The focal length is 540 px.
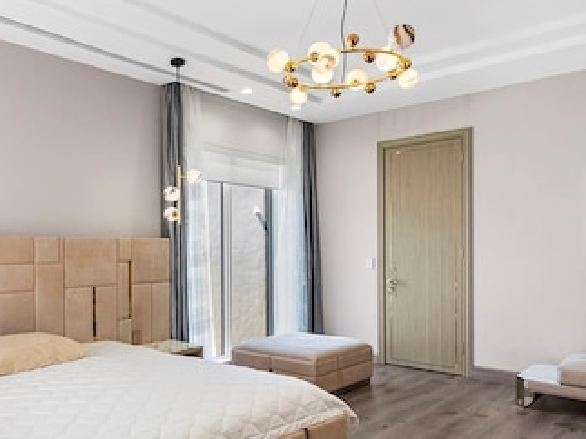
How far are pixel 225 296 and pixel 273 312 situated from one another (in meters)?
0.78

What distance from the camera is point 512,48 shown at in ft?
16.4

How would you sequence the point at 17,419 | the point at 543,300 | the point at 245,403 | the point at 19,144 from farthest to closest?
the point at 543,300 > the point at 19,144 > the point at 245,403 > the point at 17,419

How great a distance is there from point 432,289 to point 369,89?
3453mm

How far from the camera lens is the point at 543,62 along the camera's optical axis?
17.3 feet

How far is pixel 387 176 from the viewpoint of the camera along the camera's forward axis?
6567 millimetres

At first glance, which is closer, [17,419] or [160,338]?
[17,419]

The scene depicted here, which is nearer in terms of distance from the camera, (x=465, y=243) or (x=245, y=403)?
(x=245, y=403)

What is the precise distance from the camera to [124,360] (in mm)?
3354

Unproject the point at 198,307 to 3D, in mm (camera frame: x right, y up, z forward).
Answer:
(-957, -887, 5343)

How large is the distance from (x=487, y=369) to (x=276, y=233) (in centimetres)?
260

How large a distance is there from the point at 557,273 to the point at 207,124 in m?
3.56

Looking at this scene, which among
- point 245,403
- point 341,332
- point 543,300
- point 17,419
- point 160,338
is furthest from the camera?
point 341,332

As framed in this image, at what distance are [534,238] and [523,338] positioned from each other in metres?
0.96

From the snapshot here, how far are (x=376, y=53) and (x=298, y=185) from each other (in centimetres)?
381

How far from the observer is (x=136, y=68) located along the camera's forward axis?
181 inches

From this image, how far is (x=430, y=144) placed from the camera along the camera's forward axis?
6.31 metres

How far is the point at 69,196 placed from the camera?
4.20 m

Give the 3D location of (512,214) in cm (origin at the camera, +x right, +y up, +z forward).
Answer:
(203, 1, 581)

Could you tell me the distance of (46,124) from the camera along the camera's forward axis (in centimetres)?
407

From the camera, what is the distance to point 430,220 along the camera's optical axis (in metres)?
6.26

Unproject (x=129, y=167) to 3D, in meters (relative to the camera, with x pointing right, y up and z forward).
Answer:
(-1.48, 0.47, 4.77)

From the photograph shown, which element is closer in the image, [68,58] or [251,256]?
[68,58]
